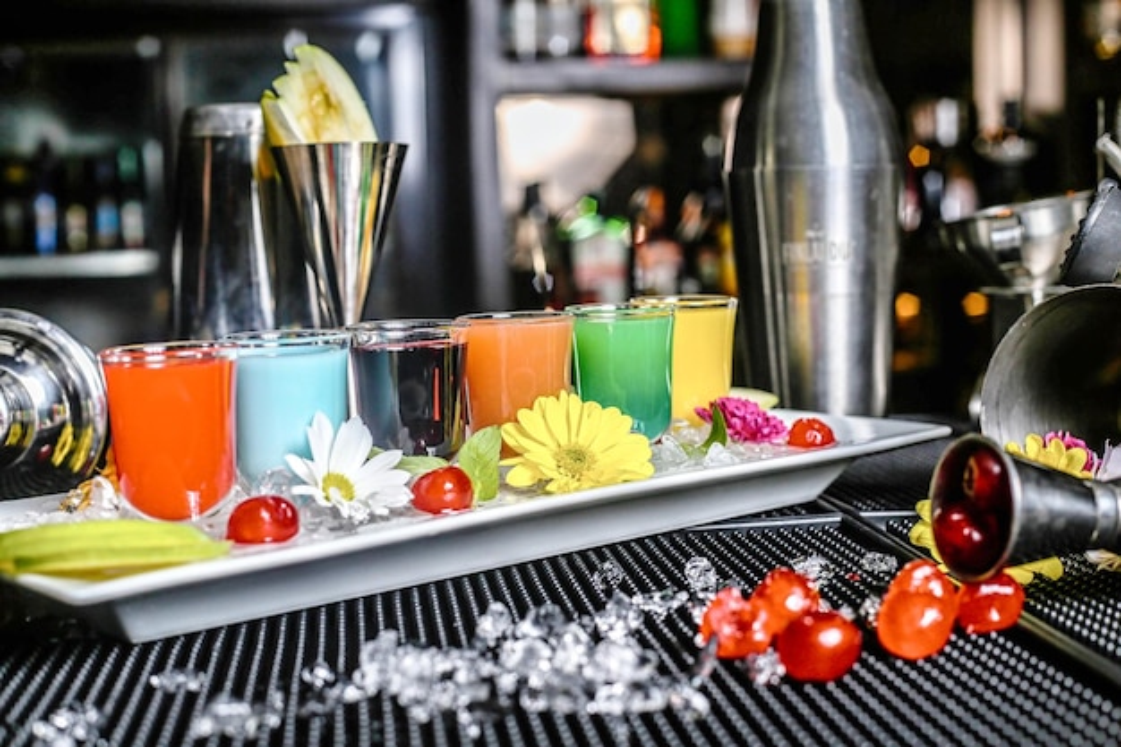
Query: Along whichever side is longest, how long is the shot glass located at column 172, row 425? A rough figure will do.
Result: It's about 66mm long.
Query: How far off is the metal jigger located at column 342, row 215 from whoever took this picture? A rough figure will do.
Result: I'd estimate 860mm.
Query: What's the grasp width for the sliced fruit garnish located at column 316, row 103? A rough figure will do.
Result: Around 52mm across.
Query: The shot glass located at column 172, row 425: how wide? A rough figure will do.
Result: 47mm, roughly.
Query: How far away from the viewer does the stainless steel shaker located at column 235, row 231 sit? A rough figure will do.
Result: About 937mm from the camera.
